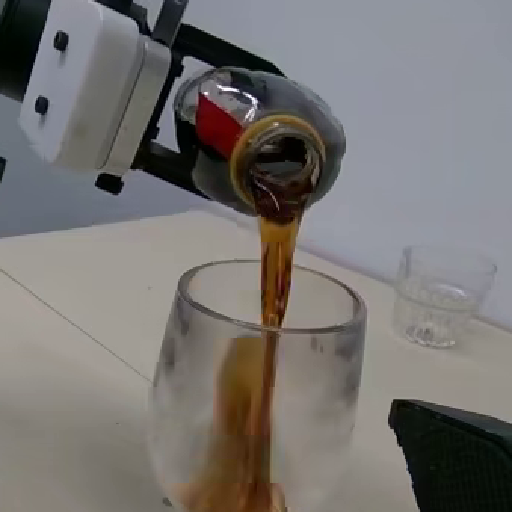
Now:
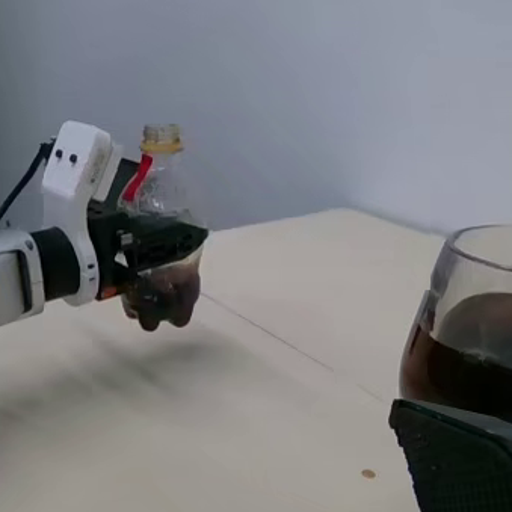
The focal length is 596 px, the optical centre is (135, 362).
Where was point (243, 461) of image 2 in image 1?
[40, 489]
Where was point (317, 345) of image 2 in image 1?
[146, 358]
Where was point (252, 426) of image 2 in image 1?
[58, 449]
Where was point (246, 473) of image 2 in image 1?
[40, 503]
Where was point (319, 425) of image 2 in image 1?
[128, 447]
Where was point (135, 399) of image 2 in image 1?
out of view
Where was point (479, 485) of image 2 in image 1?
on the gripper
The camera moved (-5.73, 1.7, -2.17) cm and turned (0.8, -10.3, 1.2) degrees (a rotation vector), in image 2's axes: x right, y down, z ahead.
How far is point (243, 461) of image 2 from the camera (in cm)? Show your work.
Same point in image 1: (40, 489)
Lens distortion: small
With the camera's turn undone = (40, 489) rotated by (-0.8, 10.3, -1.2) degrees = (151, 497)
Parallax in x = 151 - 243 = -92 px
Pixels from centre = 151 - 135 = 16 px
Depth = (focal length * move right - pixels from centre * move ahead) / parallax = (596 * (-5.73) - 16 * (-2.17)) / (-92) = (-3415.08 - (-34.72)) / (-92) = -3380.36 / (-92) = 36.7 cm
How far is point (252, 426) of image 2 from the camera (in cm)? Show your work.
Same point in image 1: (58, 449)
Lens distortion: small
With the camera's turn undone = (58, 449) rotated by (-0.8, 10.3, -1.2) degrees = (167, 457)
Parallax in x = 167 - 252 = -85 px
Pixels from centre = 167 - 135 = 32 px
Depth = (focal length * move right - pixels from centre * move ahead) / parallax = (596 * (-5.73) - 32 * (-2.17)) / (-85) = (-3415.08 - (-69.44)) / (-85) = -3345.64 / (-85) = 39.4 cm
